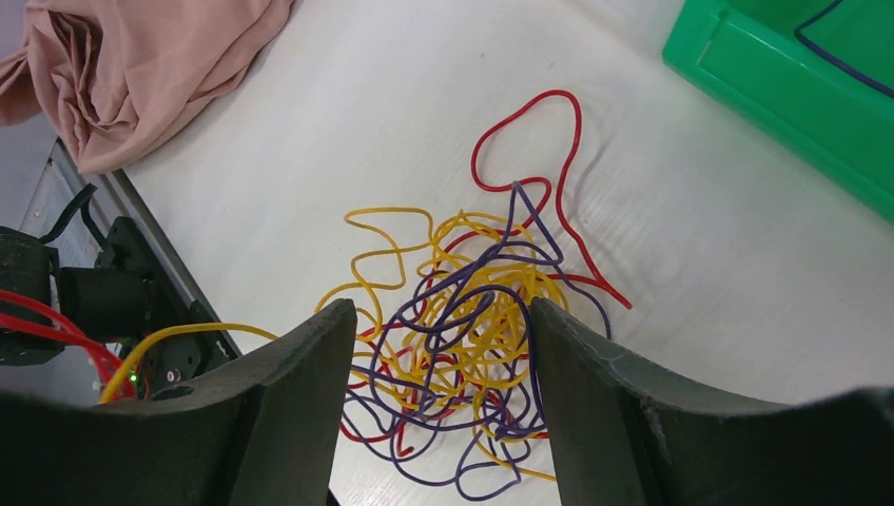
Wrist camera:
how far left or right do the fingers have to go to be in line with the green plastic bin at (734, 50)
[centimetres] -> 10.4 to the right
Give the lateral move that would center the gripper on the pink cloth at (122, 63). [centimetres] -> 27.8 to the left
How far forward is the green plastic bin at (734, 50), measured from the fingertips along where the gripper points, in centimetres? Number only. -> 7.5
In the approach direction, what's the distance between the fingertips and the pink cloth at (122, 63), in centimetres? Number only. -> 29.4
